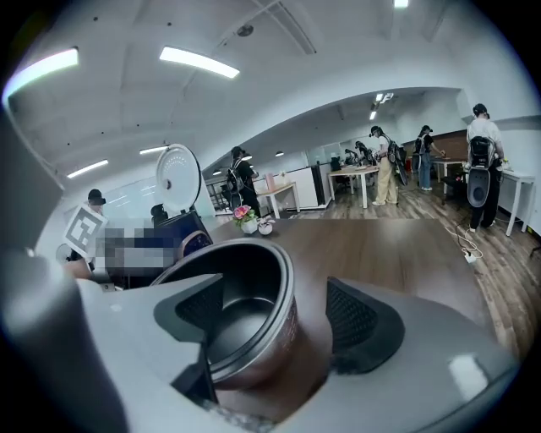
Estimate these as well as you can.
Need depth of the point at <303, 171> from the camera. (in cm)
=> 262.1 centimeters
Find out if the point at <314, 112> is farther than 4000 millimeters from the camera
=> No
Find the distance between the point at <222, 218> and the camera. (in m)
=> 4.571 meters
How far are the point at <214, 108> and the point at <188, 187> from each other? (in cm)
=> 439.3 centimeters
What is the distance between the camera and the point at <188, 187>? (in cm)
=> 41.7 centimeters
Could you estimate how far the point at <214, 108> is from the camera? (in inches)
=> 121.5 inches
